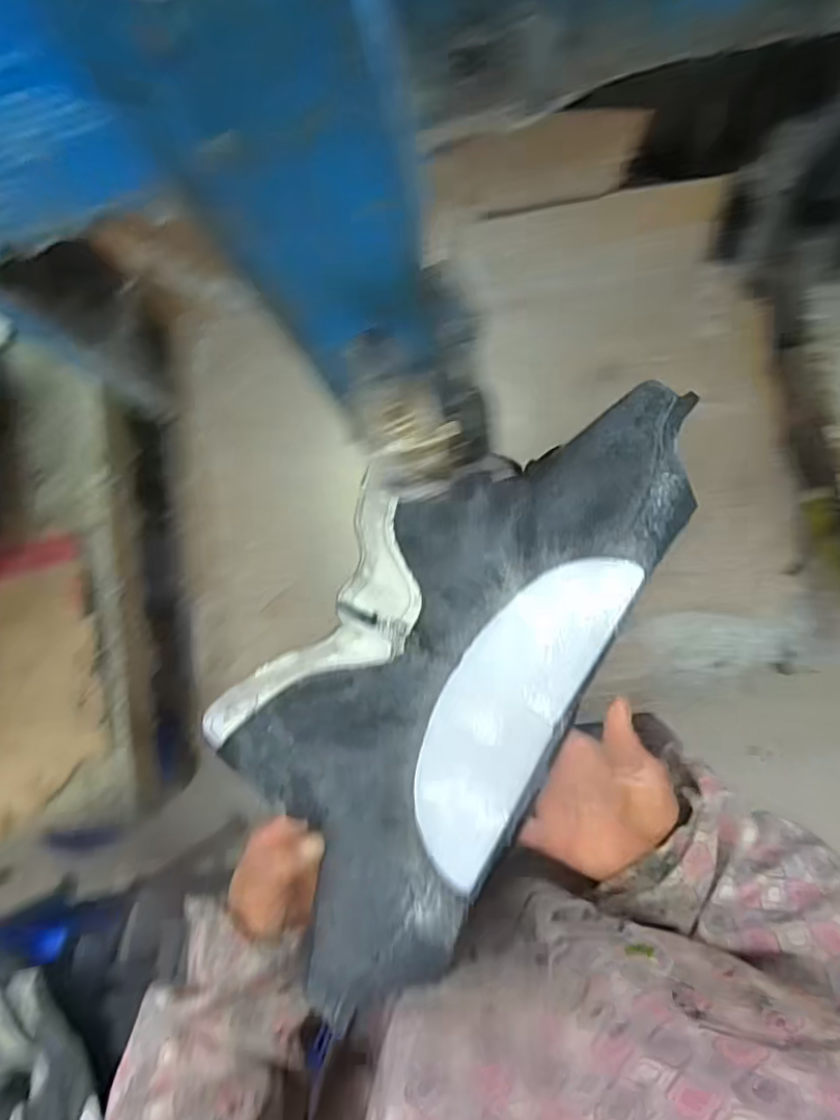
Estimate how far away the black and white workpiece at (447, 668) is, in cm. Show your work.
Endpoints: (658, 383), (316, 1013)
Physical size ≈ 45.9 cm
Apparent size = √((658 − 316)² + (1013 − 383)²) = 717 px
Focal length ≈ 610 px
Depth = focal length × physical size ÷ apparent size = 610 × 45.9 ÷ 717 = 39.1 cm
